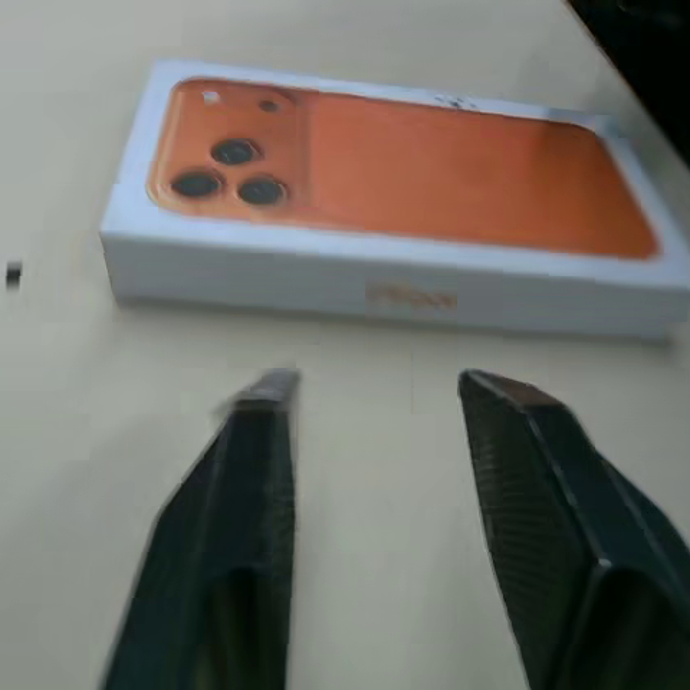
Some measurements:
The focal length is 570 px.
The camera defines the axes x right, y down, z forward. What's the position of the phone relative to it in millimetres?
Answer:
(-22, -65, 186)
